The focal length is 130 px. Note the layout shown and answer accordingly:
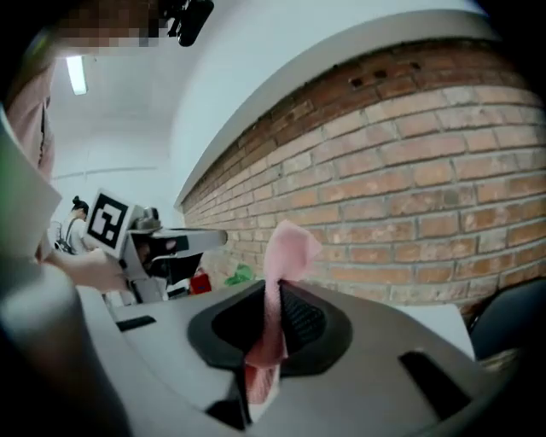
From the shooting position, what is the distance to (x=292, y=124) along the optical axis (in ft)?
1.275

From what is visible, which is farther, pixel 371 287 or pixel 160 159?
pixel 160 159

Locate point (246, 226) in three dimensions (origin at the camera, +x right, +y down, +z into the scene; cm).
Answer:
(-13.3, 5.6, 63.4)

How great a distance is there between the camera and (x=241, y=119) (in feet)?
1.381

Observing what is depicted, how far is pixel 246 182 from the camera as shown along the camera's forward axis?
59.2 centimetres

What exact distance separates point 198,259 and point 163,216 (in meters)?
2.195

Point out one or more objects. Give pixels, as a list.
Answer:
- pink cloth [286, 248]

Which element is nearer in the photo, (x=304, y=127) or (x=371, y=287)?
(x=371, y=287)

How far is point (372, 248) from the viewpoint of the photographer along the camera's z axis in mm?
280

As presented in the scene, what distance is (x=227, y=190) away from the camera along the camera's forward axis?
0.730 meters

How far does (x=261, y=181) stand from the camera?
527 millimetres

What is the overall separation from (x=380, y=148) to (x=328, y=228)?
9.90 inches

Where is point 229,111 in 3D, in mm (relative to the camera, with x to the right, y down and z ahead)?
(-166, -389, 391)

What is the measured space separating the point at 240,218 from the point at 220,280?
71.0cm

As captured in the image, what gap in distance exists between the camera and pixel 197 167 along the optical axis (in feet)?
2.413

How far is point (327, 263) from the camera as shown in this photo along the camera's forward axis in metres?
0.370

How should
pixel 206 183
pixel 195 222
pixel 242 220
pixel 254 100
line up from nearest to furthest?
pixel 254 100
pixel 242 220
pixel 206 183
pixel 195 222

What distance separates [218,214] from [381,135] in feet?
2.997
